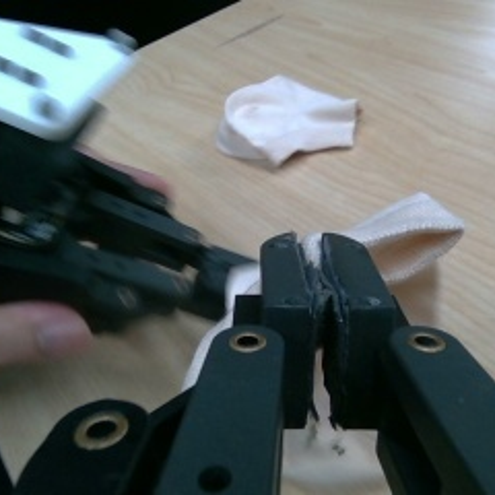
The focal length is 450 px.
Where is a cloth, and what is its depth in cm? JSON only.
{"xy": [285, 118], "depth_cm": 32.4}
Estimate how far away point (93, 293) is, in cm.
15.9
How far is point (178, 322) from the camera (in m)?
0.238
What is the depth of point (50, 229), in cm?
15.8
